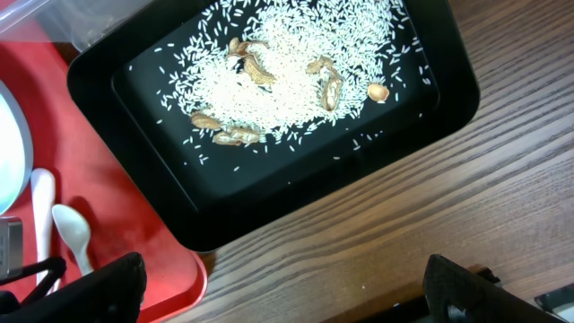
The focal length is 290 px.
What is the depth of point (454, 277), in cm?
7.9
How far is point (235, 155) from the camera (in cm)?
26.9
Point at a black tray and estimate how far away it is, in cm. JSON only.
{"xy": [213, 202], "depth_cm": 28.5}
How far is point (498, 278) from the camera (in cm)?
29.5
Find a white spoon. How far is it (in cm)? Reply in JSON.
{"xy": [70, 222], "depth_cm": 28.9}
